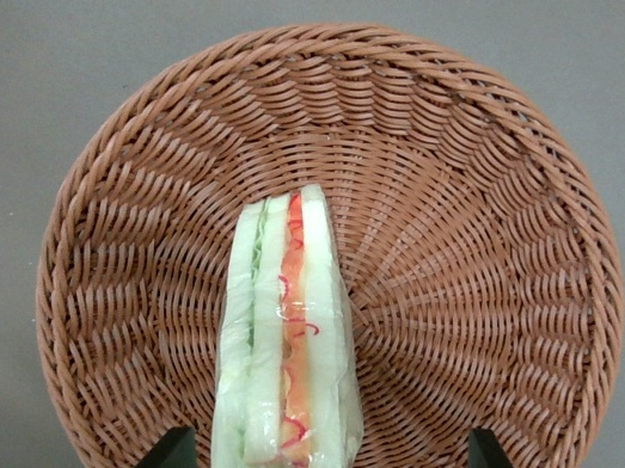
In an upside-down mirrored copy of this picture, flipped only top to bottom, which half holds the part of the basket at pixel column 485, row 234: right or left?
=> Right
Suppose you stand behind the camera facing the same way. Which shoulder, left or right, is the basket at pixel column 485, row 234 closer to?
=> Right
